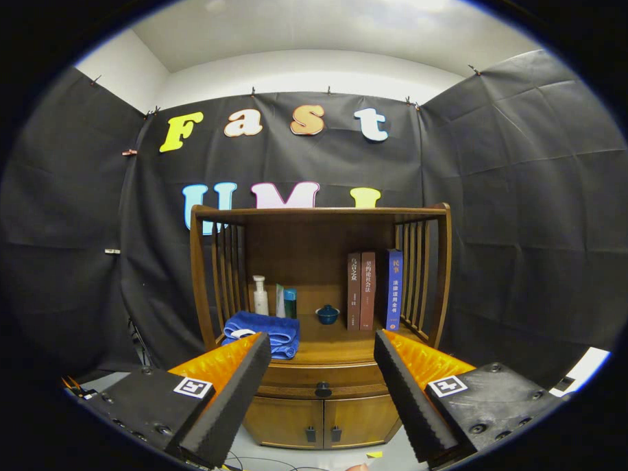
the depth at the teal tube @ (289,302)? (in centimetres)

It's roughly 63.9 centimetres from the lens.

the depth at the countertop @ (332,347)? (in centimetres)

It's roughly 50.4 centimetres from the lens.

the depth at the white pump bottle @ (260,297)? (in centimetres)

It's roughly 64.3 centimetres from the lens.

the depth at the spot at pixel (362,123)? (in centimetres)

It's roughly 113.8 centimetres from the lens.

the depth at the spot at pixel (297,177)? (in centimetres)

It's roughly 111.4 centimetres from the lens.

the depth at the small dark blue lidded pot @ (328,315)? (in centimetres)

It's roughly 64.6 centimetres from the lens.

